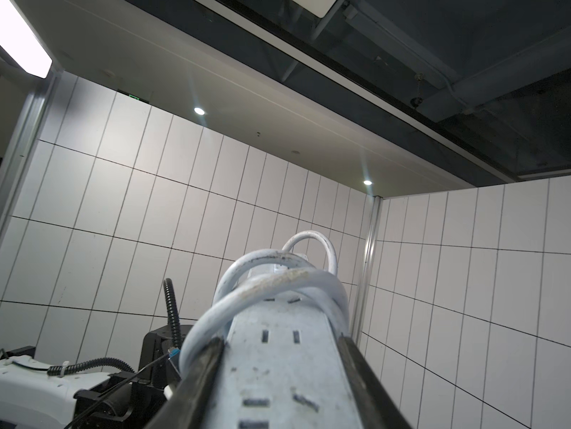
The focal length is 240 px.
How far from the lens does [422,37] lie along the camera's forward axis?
1958mm

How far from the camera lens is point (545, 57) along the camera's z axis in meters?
1.690

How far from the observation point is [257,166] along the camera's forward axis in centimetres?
75.8

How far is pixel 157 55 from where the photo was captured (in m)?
2.231

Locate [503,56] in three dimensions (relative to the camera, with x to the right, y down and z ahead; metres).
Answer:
(1.696, -1.148, 1.897)

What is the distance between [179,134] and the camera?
26.09 inches

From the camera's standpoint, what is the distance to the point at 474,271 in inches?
24.09

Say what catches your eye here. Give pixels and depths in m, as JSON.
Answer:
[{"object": "pale blue-grey power strip", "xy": [281, 371], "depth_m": 0.075}]

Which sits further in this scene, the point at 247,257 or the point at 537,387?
the point at 537,387

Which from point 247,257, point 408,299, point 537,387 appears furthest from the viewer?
point 408,299

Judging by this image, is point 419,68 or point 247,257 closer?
point 247,257

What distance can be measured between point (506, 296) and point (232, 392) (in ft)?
2.326

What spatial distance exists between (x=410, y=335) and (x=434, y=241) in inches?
10.65

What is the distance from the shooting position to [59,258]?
54.7 cm

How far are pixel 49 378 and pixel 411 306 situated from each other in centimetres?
83.0

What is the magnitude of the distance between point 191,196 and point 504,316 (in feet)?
2.644

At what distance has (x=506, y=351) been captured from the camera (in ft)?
1.712

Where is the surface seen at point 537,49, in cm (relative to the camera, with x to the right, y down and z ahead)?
(176.2, -106.9, 170.3)
